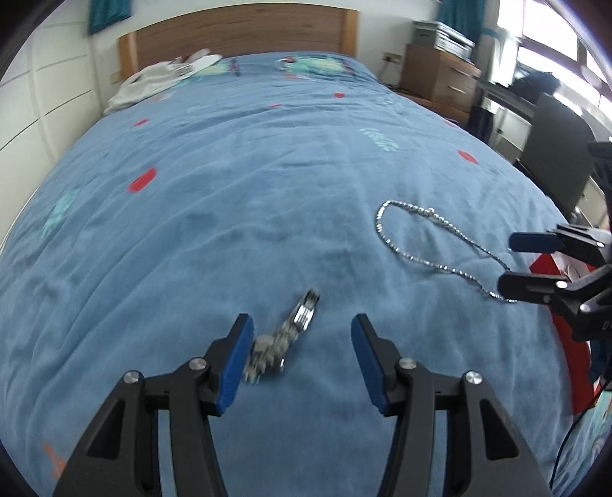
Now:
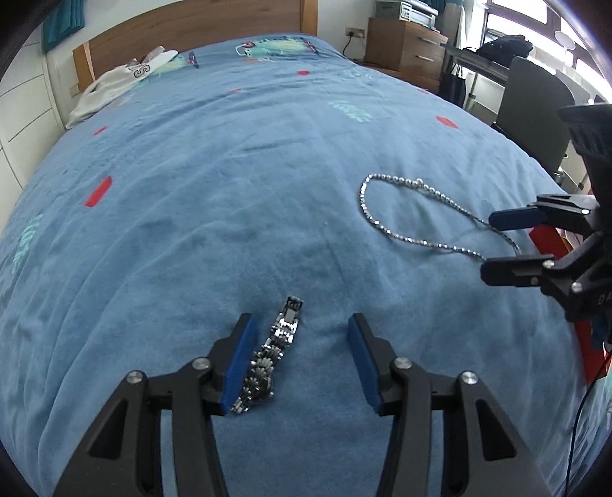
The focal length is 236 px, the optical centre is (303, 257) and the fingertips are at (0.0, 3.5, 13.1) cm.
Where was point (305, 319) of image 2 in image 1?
[320, 310]
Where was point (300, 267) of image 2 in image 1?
[321, 267]
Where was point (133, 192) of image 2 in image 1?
[178, 185]
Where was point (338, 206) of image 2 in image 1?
[357, 223]
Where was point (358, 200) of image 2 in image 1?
[375, 220]
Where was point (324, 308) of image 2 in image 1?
[337, 304]
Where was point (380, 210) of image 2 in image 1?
[392, 231]
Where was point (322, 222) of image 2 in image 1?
[343, 234]
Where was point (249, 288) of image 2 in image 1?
[276, 279]
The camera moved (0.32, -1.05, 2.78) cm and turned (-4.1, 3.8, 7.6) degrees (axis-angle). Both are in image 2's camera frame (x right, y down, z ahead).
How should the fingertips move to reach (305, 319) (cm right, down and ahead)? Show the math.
Same point in image 1: (320, 310)
Lens distortion: small
Corrected for the turn = (320, 310) rotated by (4.1, -3.8, -7.6) degrees = (310, 291)
Disparity in y = 291 − 319 = -28 px
Pixels from centre = 291 − 257 = 34 px
Depth = (focal length × move down − pixels from centre × move ahead) ÷ disparity = (236 × (-1.05) − 34 × 2.78) ÷ (-28) = (-247.8 − 94.52) ÷ (-28) = -342.32 ÷ (-28) = 12.2 cm
Right of the camera = (x − centre x) × depth ÷ focal length = (305 − 303) × 12.2 ÷ 236 = 0.1 cm
Down from the camera = (y − centre y) × depth ÷ focal length = (319 − 257) × 12.2 ÷ 236 = 3.2 cm
Offset = (right, down, depth) − fingertips = (0.1, 3.2, 12.2) − (0.0, 3.5, 13.1) = (0.1, -0.3, -0.9) cm
Between the fingers? yes
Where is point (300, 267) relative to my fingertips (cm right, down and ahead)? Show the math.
Same point in image 1: (321, 267)
Lens distortion: small
Corrected for the turn = (321, 267) rotated by (4.1, -3.8, -7.6) degrees = (305, 249)
Disparity in y = 249 − 267 = -18 px
Pixels from centre = 249 − 257 = -8 px
Depth = (focal length × move down − pixels from centre × move ahead) ÷ disparity = (236 × (-1.05) − (-8) × 2.78) ÷ (-18) = (-247.8 − (-22.24)) ÷ (-18) = -225.56 ÷ (-18) = 12.5 cm
Right of the camera = (x − centre x) × depth ÷ focal length = (300 − 303) × 12.5 ÷ 236 = -0.2 cm
Down from the camera = (y − centre y) × depth ÷ focal length = (267 − 257) × 12.5 ÷ 236 = 0.5 cm
Offset = (right, down, depth) − fingertips = (-0.2, 0.5, 12.5) − (0.0, 3.5, 13.1) = (-0.2, -3.0, -0.6) cm
Between the fingers? no
